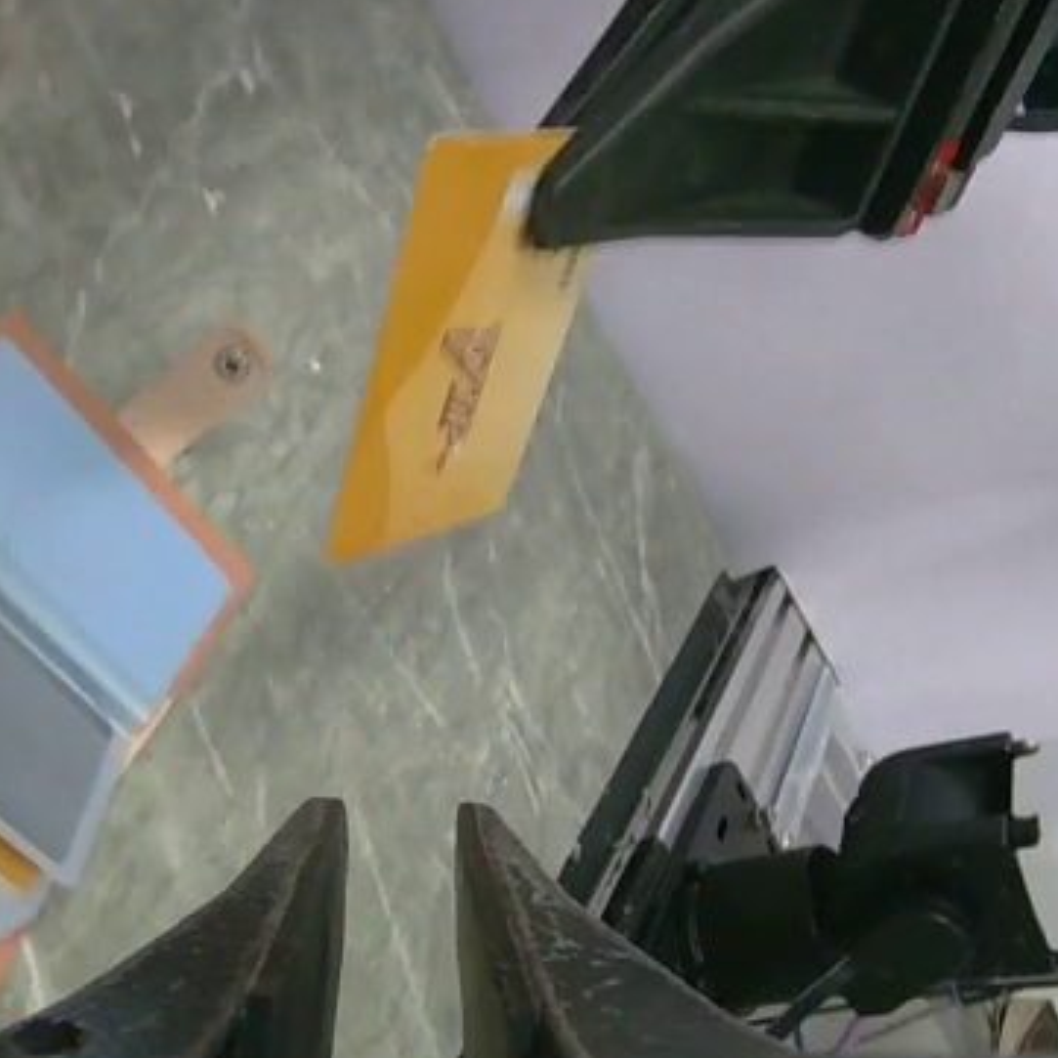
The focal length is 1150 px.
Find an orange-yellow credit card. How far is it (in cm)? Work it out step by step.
Position in the image: (482, 306)
Edges: (423, 534), (526, 134)
Size in pixels = √((526 − 423)² + (534 − 134)²) = 413 px
Real size ≈ 8.0 cm
Depth = focal length × real size ÷ size in pixels = 1150 × 8.0 ÷ 413 = 22.3 cm
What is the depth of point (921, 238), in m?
0.583
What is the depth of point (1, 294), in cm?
32.6
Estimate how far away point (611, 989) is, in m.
0.084
